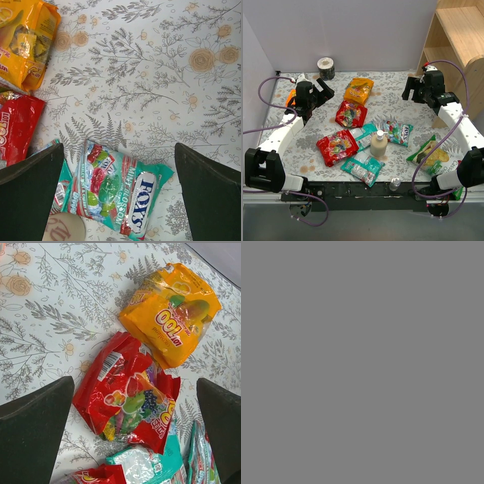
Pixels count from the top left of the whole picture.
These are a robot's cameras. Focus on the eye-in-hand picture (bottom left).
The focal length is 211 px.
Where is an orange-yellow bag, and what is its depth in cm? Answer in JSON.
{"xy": [175, 317], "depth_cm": 34.2}
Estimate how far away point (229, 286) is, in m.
0.559
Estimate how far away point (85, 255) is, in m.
0.333
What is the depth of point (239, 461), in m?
0.089
